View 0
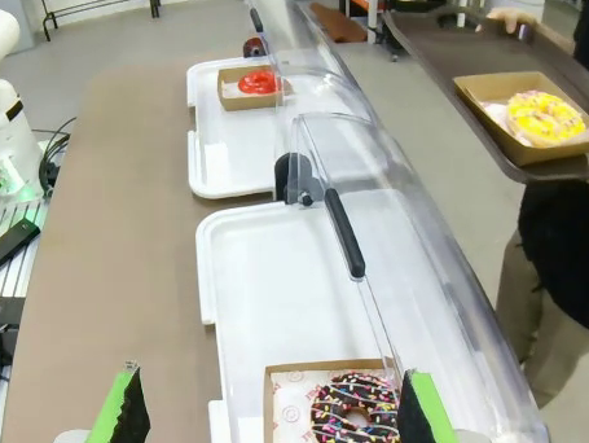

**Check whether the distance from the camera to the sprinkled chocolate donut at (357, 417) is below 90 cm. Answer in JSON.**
{"value": true}

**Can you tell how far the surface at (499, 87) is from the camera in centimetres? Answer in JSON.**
{"value_cm": 47.2}

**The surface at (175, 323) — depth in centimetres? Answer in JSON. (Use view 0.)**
{"value_cm": 54.4}

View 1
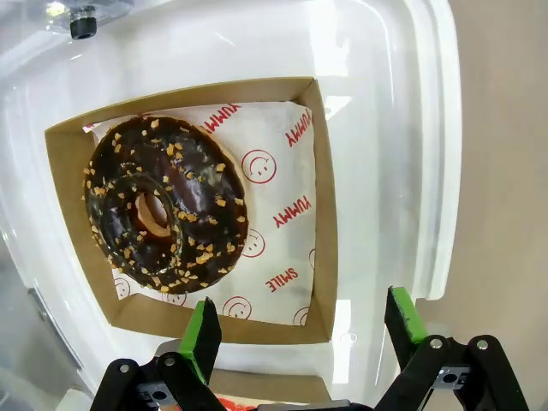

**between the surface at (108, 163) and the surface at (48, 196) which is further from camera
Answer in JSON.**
{"value": "surface at (48, 196)"}

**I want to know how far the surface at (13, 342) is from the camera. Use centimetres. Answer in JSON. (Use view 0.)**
{"value_cm": 66.1}

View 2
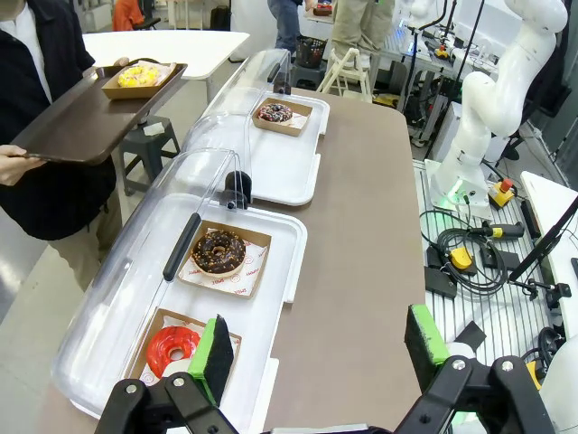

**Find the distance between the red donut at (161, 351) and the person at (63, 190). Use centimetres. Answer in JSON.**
{"value_cm": 51.4}

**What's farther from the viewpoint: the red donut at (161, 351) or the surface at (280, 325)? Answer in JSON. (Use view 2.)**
{"value": "surface at (280, 325)"}

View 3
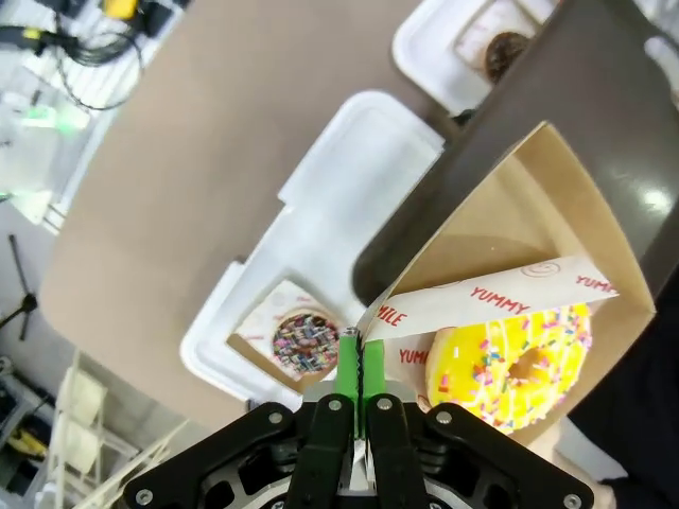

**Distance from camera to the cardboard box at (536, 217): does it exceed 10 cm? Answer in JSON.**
{"value": true}

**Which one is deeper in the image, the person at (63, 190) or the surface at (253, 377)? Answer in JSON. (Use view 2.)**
{"value": "person at (63, 190)"}

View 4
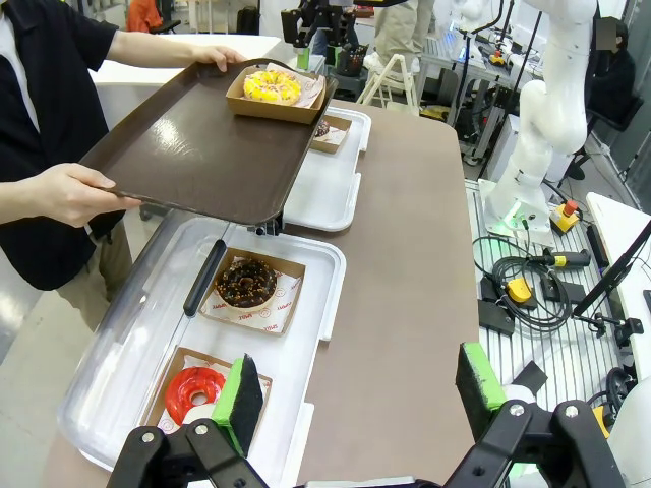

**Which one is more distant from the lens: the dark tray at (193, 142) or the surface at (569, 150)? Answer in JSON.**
{"value": "surface at (569, 150)"}

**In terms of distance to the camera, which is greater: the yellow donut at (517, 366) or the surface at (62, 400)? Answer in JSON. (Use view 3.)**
{"value": "surface at (62, 400)"}

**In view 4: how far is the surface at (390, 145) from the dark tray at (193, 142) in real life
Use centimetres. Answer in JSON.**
{"value_cm": 55.2}

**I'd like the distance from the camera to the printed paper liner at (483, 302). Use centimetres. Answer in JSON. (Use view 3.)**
{"value_cm": 14.2}

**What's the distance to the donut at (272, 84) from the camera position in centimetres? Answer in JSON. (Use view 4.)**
{"value_cm": 54.4}

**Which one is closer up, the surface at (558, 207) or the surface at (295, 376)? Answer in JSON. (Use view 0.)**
{"value": "surface at (295, 376)"}

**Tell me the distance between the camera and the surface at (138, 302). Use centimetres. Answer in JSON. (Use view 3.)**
{"value_cm": 50.5}

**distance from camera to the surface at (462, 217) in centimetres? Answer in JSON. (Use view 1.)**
{"value_cm": 15.8}

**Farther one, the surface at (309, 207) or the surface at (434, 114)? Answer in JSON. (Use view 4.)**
{"value": "surface at (434, 114)"}

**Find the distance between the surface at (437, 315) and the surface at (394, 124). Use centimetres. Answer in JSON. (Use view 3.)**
{"value_cm": 37.2}

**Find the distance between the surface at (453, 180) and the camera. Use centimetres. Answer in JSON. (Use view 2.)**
{"value_cm": 91.4}

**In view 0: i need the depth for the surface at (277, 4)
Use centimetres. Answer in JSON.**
{"value_cm": 80.5}

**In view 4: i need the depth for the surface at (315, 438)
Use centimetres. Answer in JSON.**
{"value_cm": 44.9}

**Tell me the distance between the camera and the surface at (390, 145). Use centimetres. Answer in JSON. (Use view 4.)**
{"value_cm": 90.9}

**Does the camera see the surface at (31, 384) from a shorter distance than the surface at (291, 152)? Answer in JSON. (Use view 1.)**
{"value": false}

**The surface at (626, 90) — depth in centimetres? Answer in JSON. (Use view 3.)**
{"value_cm": 25.7}

